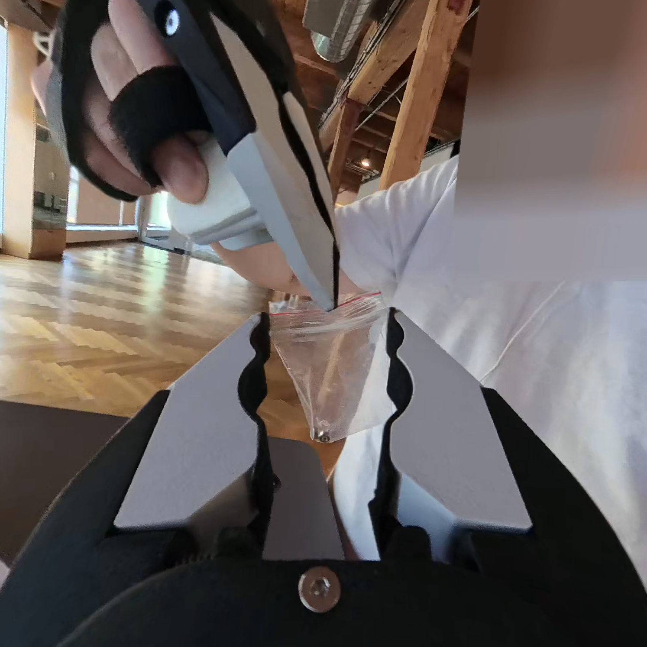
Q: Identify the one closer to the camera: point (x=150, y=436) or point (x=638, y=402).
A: That's point (x=150, y=436).
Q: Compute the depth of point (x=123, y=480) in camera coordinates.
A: 6.9 centimetres from the camera.
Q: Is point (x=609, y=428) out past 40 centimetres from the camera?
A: no
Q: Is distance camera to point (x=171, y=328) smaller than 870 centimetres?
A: yes
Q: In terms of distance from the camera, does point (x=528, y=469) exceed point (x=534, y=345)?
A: no
